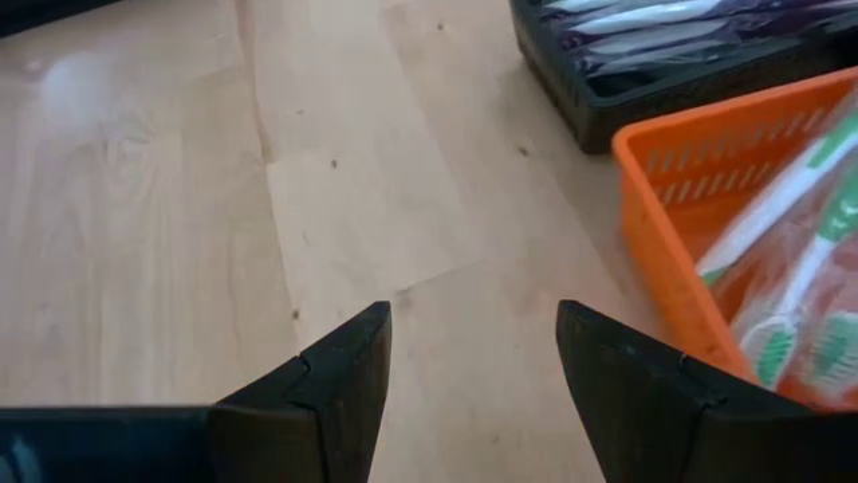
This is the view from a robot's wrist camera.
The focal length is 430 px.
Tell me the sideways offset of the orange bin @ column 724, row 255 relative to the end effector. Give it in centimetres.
9.4 centimeters to the right
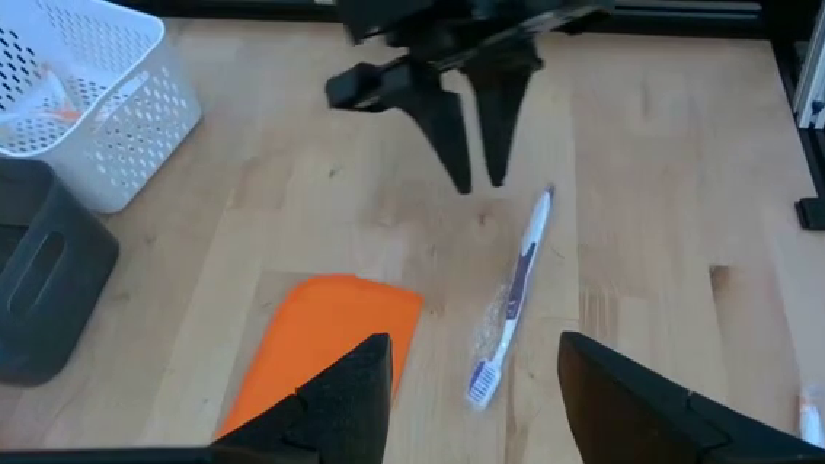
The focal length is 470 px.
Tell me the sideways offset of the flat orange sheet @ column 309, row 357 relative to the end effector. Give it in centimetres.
9.2 centimeters to the left
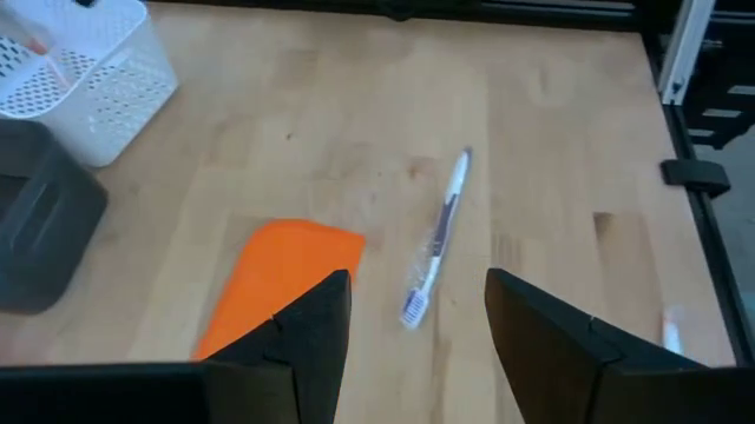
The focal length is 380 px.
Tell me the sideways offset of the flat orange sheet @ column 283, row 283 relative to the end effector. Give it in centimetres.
9.1 centimeters to the left
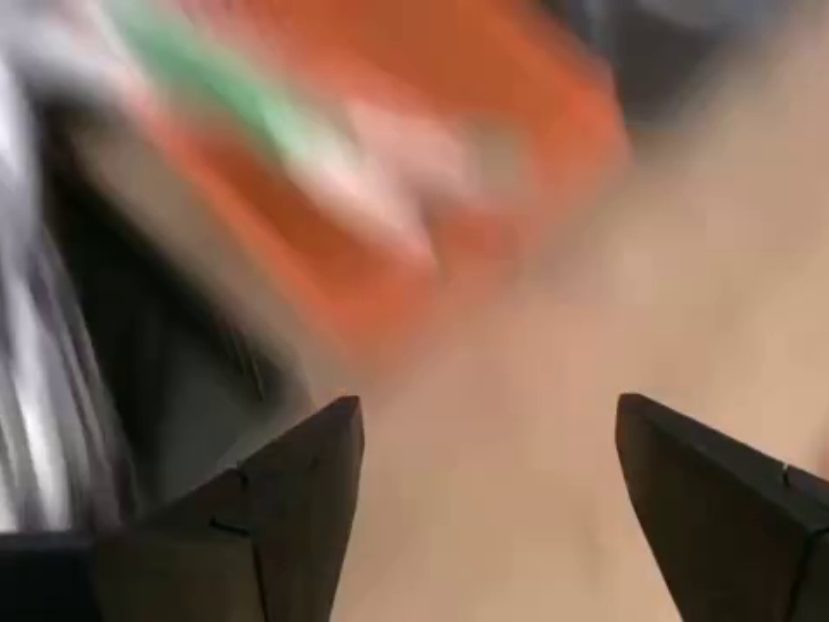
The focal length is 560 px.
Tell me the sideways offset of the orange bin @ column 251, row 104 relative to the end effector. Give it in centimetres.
6.5 centimeters to the left
